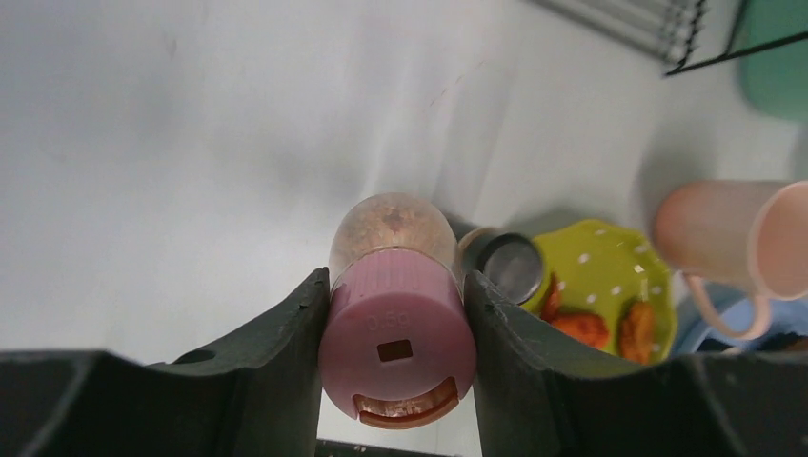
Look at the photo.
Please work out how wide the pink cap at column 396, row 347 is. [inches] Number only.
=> 1.7
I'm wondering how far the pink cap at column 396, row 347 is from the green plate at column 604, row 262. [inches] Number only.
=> 11.4
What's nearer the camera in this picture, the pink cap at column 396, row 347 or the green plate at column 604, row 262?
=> pink cap
